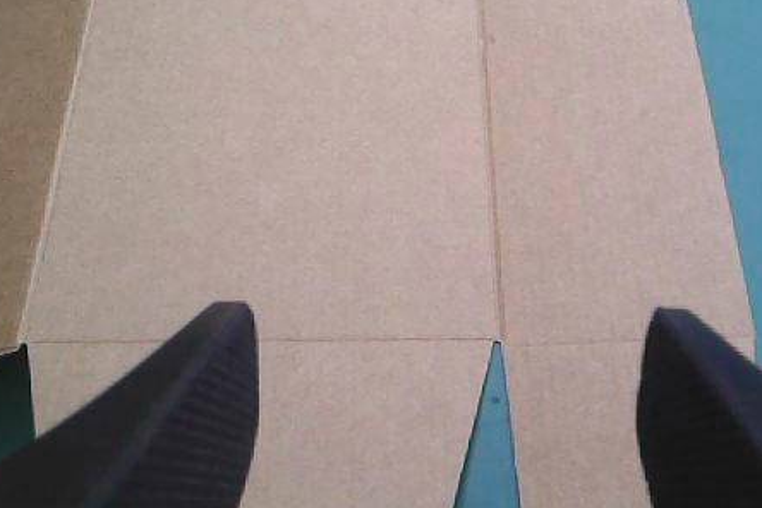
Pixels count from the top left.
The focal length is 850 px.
* **the lid at [289, 79] lateral offset from the gripper axis:** 73 mm to the left.
* **forward reach from the gripper tips to the lid at [289, 79]:** 283 mm.
